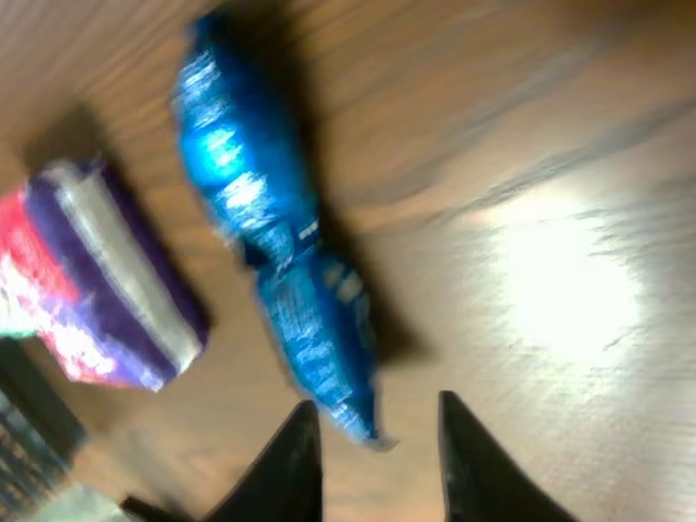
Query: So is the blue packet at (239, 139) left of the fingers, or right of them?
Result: Left.
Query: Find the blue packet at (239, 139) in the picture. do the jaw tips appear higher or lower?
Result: Lower.
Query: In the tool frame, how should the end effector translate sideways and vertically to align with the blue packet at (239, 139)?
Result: Left 4.4cm, up 4.1cm.
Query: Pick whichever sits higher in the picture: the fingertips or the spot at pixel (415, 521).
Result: The fingertips.
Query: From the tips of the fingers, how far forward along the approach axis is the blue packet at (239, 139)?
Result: Approximately 9.2cm.
